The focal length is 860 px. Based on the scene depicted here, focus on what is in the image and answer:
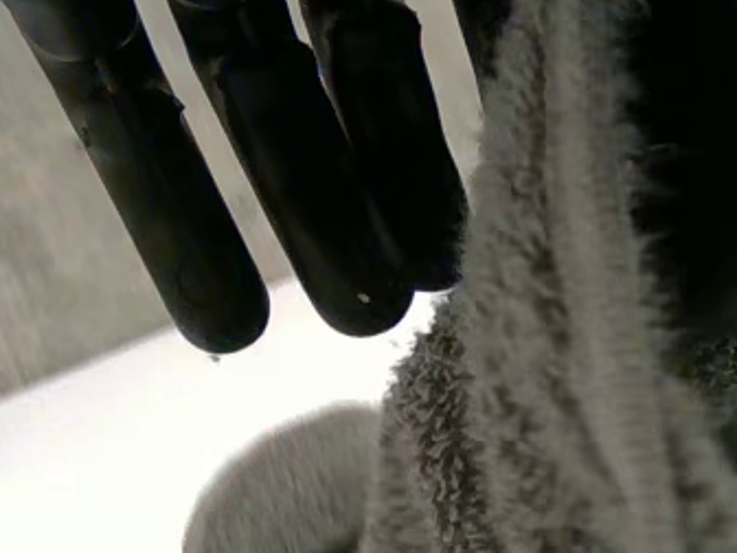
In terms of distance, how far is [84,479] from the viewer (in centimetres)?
51.1

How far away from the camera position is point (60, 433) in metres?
0.572

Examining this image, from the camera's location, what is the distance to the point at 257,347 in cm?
64.4

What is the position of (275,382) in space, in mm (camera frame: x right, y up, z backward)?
(-60, -72, -581)

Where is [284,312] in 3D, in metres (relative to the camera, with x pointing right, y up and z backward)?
(-0.065, -0.030, -0.696)

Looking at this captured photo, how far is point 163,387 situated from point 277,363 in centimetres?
7.8

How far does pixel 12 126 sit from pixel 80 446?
0.772 ft

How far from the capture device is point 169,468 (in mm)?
504

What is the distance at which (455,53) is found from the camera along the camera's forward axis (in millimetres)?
869

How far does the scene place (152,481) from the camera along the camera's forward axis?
495 millimetres

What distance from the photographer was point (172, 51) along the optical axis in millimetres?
700

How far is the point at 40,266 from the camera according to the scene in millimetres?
653

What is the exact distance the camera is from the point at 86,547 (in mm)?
448

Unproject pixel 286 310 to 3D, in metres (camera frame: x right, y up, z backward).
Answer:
(-0.064, -0.028, -0.701)
